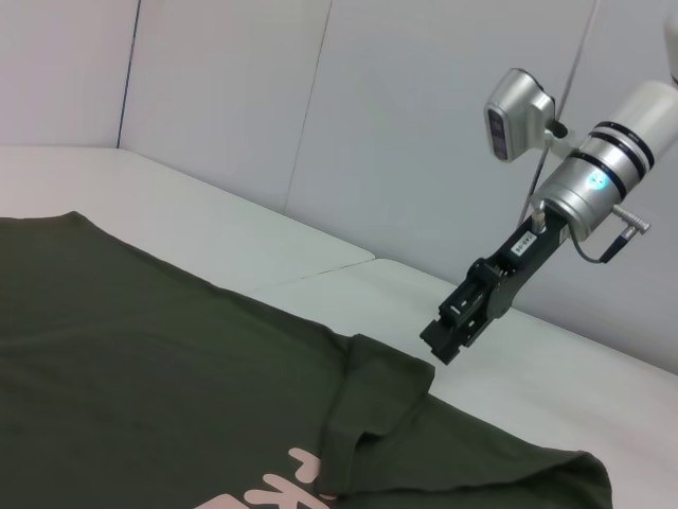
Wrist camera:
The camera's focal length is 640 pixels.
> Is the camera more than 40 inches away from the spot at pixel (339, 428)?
No
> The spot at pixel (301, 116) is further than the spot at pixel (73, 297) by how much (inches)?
~17.6 inches
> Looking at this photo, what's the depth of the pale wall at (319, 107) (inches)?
~39.8 inches
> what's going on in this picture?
a robot arm with a black gripper hovers over a white surface where a dark green piece of fabric with a pink print is spread out, with pale panels behind.
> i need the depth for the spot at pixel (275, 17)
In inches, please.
~40.3 inches
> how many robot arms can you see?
just one
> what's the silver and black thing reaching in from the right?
a robot arm with a gripper
